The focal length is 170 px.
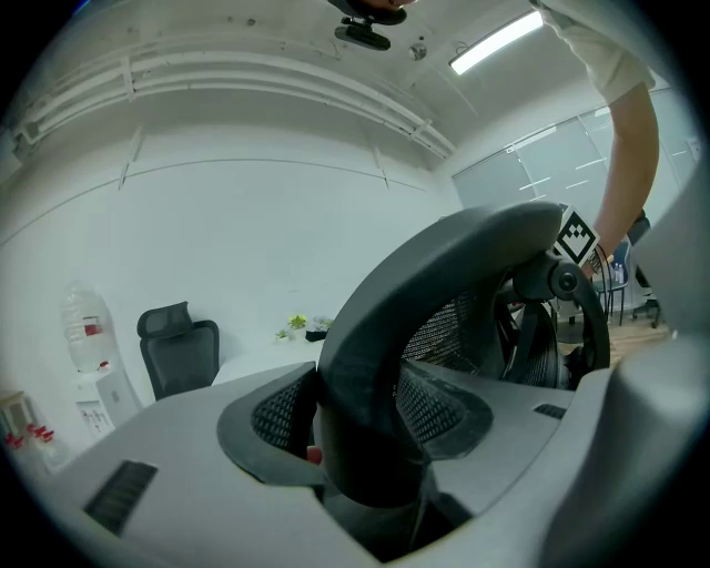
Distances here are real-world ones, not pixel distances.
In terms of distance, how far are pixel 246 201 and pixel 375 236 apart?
120.4 centimetres

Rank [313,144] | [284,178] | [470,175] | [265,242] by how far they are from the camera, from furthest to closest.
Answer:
[470,175] > [313,144] > [284,178] > [265,242]

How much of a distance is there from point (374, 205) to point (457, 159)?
7.069 ft

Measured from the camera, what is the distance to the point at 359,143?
1889mm

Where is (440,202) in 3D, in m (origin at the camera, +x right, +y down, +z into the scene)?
(1.581, -1.457, 2.707)

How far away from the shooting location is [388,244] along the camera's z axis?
1.757 m

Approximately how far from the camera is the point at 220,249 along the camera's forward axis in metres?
0.943

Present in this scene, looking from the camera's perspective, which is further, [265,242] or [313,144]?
[313,144]

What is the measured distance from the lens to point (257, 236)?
1091 mm

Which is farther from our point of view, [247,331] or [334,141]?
[334,141]

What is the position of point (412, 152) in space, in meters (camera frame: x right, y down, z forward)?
(1.086, -2.452, 2.617)

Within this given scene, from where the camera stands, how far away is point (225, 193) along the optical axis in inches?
38.96

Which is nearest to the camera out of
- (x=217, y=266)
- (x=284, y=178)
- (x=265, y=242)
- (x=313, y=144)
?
(x=217, y=266)

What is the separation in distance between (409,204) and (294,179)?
60.61 inches

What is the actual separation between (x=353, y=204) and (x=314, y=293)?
38.75 inches

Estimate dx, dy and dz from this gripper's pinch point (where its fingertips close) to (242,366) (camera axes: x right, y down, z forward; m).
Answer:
(-0.595, 0.392, 0.613)

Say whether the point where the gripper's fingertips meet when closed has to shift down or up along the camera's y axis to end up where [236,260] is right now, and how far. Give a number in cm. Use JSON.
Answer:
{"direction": "up", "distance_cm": 20.0}

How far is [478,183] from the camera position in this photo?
2.162 meters

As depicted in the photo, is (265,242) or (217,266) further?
(265,242)

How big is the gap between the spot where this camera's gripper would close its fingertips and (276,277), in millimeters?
1161

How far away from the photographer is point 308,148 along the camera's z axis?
4.770 feet

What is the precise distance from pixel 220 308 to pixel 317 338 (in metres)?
0.666

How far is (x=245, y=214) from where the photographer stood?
3.475 feet

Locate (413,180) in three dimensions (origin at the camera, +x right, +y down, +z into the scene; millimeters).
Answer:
(932, -1621, 2351)

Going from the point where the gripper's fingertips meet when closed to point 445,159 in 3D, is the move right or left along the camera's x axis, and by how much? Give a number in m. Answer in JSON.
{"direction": "right", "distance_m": 1.674}

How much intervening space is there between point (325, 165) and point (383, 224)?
34.58 inches

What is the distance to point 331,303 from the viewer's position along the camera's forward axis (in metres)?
1.303
